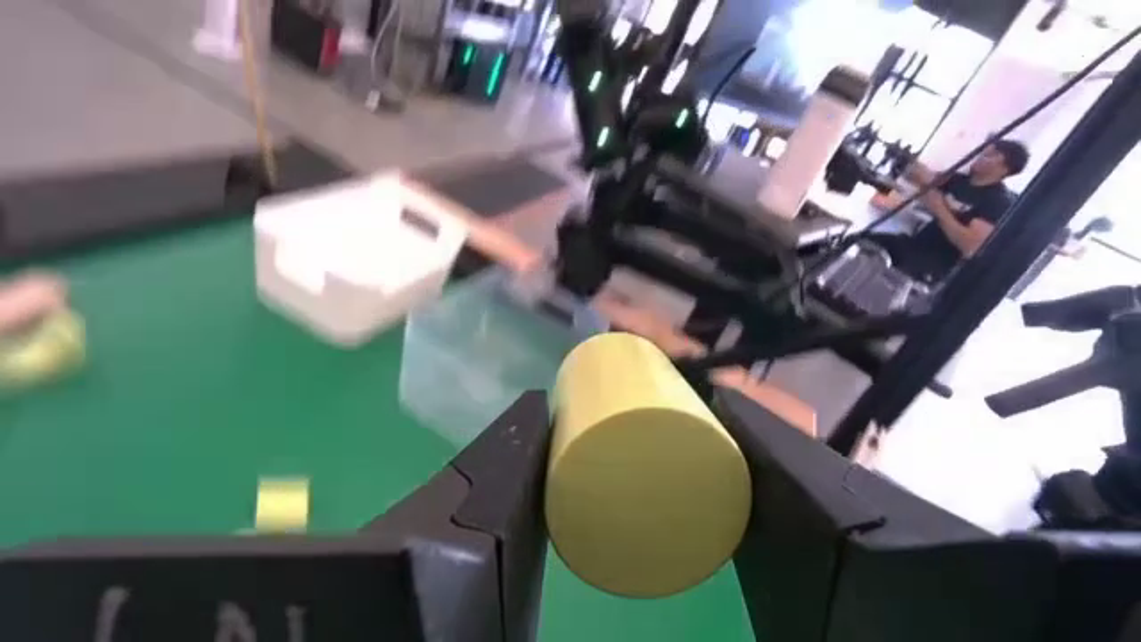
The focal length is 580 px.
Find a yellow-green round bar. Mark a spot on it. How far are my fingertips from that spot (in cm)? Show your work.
Where the fingertips would meet: pixel (628, 427), depth ≈ 11.0 cm
Yellow-green round bar: pixel (642, 468), depth ≈ 8.0 cm
Ahead = object depth - fingertip depth = 8.0 - 11.0 = -3.0 cm
Right of the fingertips ≈ -0.1 cm
Down from the fingertips ≈ 0.1 cm
Distance = √(ahead² + right² + down²) = √((-3.0)² + (-0.1)² + 0.1²) = 3.0 cm
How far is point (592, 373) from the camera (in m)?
0.106
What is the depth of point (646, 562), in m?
0.082
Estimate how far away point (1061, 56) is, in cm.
363.8
